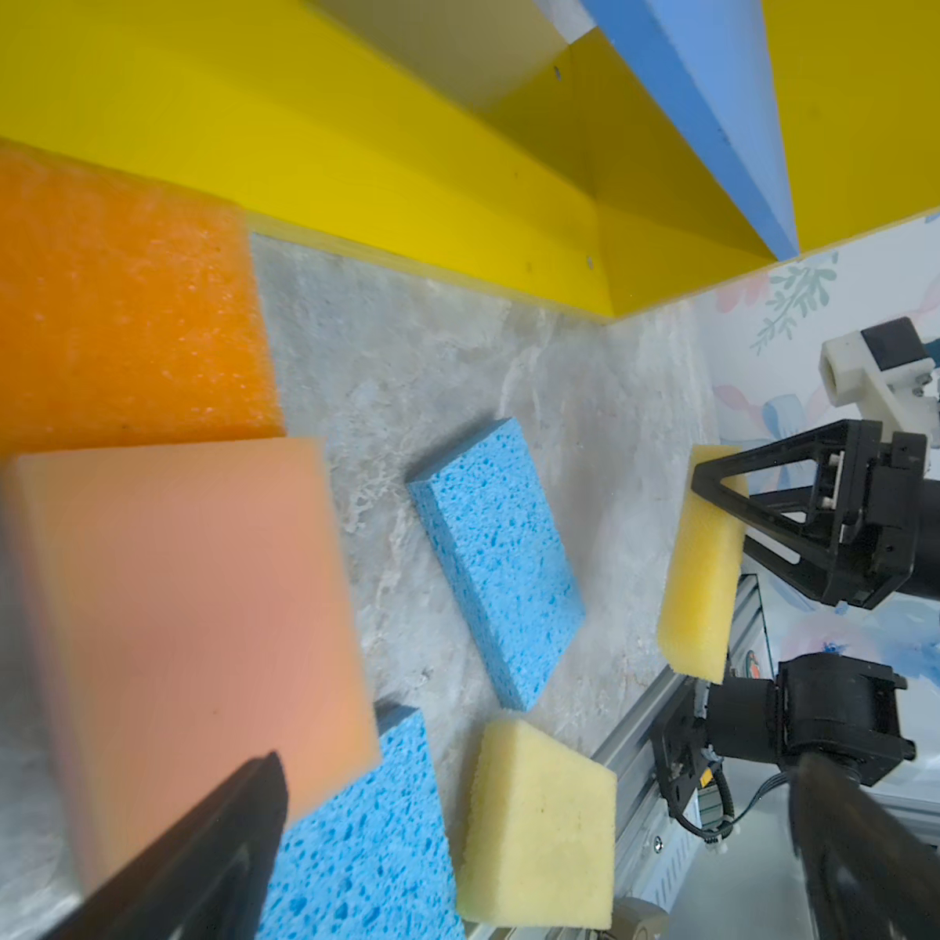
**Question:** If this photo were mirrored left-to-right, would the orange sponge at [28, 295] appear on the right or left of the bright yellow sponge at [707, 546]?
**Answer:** right

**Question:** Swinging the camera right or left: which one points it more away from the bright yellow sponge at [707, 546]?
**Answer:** left

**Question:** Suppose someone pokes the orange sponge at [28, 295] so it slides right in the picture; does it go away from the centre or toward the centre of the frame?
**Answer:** toward the centre

